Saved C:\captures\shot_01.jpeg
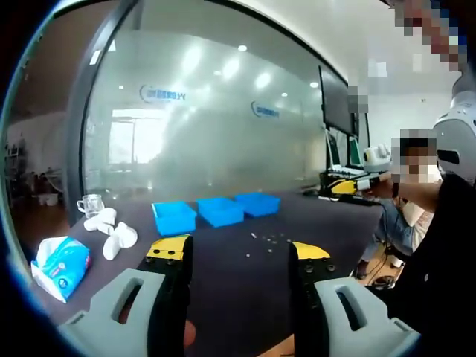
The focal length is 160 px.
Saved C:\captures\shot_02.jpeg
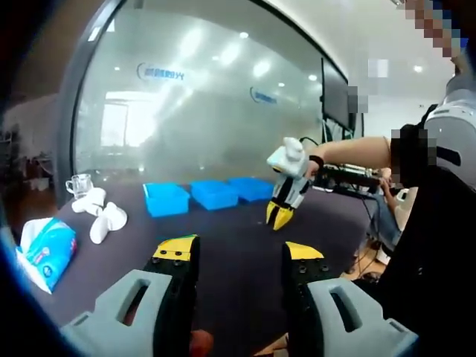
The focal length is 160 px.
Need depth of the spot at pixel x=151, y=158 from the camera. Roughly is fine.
The distance between the lens and the spot at pixel x=151, y=158 is 24 inches.
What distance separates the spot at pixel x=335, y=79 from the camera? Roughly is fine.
The distance from the camera to the spot at pixel x=335, y=79 is 29 inches.
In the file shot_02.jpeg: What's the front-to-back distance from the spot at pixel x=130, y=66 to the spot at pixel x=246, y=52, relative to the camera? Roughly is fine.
With the spot at pixel x=130, y=66 set to zero depth, the spot at pixel x=246, y=52 sits at 12 inches.
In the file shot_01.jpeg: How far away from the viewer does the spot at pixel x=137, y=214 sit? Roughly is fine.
The z-distance from the camera to the spot at pixel x=137, y=214 is 19 inches.
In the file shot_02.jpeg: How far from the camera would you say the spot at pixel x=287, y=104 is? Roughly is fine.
The distance between the lens and the spot at pixel x=287, y=104 is 41 inches.
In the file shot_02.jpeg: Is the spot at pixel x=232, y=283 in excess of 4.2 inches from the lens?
yes
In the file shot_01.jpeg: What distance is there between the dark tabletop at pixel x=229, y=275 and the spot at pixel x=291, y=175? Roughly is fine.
The actual distance between the dark tabletop at pixel x=229, y=275 and the spot at pixel x=291, y=175 is close to 40 inches.
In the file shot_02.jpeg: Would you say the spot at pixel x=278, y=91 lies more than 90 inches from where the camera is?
no
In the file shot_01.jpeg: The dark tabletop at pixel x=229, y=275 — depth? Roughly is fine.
Measured from the camera, the dark tabletop at pixel x=229, y=275 is 9 inches away.
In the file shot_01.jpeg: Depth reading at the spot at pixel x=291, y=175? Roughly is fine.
The camera sees the spot at pixel x=291, y=175 at a depth of 46 inches.
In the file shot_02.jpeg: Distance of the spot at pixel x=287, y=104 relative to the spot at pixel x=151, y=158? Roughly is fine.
The spot at pixel x=287, y=104 lies at a distance from the spot at pixel x=151, y=158 of about 38 inches.
